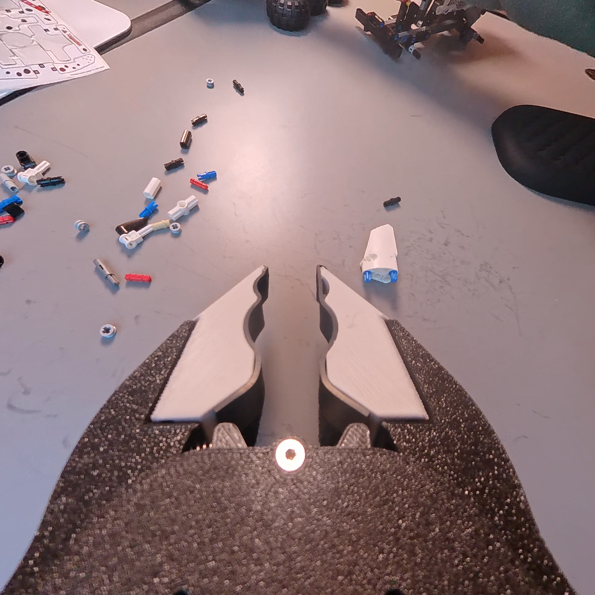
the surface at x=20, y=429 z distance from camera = 13.0 centimetres
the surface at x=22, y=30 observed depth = 24.2 centimetres
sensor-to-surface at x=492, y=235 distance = 22.6 centimetres
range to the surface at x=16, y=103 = 21.9 centimetres
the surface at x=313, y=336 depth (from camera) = 16.9 centimetres
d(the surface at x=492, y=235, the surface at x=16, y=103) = 43.8 centimetres
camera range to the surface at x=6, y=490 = 12.0 centimetres
